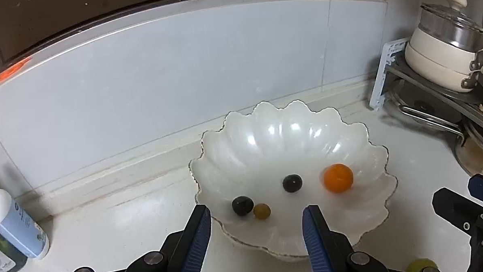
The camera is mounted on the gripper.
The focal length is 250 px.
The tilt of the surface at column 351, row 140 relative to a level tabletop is 48 degrees.
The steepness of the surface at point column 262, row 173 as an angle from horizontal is 2 degrees.
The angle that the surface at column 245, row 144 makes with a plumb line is 44 degrees.
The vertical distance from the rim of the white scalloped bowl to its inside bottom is 0.06 m.
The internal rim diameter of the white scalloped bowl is 0.26 m.
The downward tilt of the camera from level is 40 degrees.
